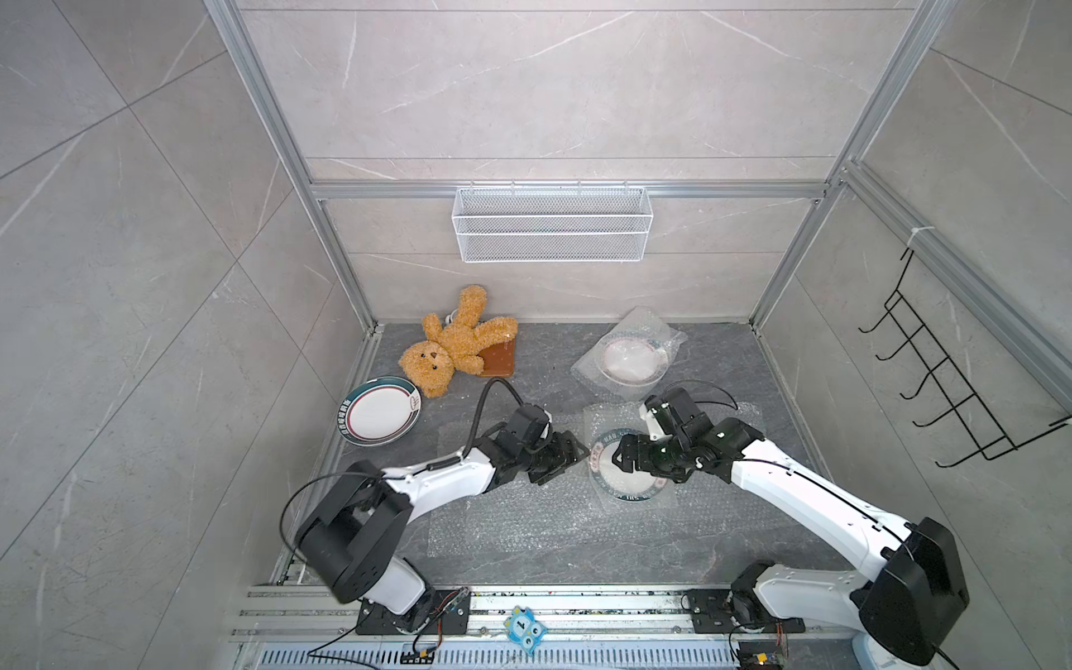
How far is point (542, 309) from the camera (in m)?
1.239
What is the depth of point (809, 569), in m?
0.585
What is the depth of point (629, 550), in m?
0.826
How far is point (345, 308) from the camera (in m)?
1.155
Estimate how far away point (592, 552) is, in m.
0.823
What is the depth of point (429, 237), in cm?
104.4
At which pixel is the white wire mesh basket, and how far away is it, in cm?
(595, 230), 89.6 cm
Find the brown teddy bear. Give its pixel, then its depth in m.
(430, 367), 1.019 m
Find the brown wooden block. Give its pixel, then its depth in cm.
(499, 357), 110.7 cm
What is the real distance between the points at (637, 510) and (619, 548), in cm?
8.4
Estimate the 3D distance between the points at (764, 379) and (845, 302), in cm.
27.1
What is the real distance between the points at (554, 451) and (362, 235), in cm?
74.6
